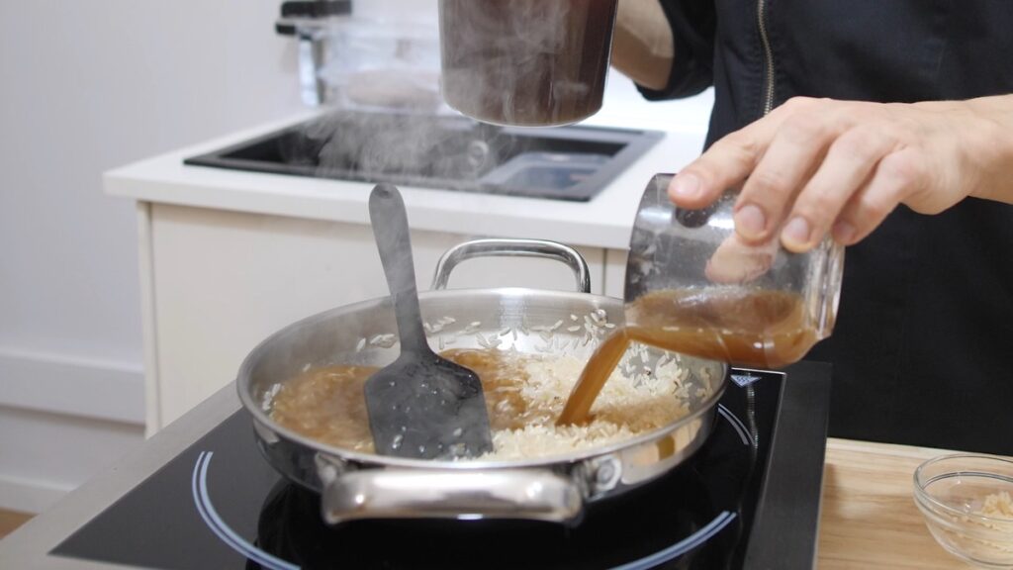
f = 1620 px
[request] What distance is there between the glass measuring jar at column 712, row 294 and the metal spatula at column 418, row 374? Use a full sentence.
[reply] Taking depth into account, the glass measuring jar at column 712, row 294 and the metal spatula at column 418, row 374 are 216 millimetres apart.
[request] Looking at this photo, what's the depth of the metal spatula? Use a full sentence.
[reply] Measured from the camera, the metal spatula is 1020 millimetres away.
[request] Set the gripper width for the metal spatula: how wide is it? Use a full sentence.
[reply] To fit around the metal spatula, the fingers should spread 64 millimetres.
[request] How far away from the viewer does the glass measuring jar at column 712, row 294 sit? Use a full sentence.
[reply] The glass measuring jar at column 712, row 294 lies at roughly 896 millimetres from the camera.
